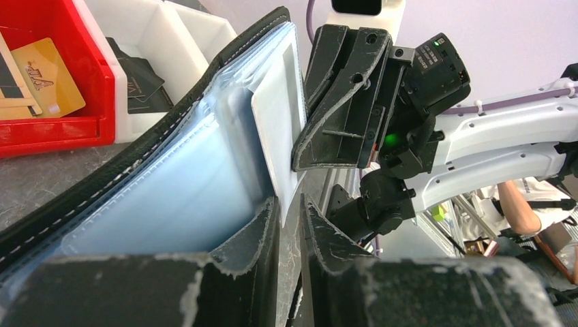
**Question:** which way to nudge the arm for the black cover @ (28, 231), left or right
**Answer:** left

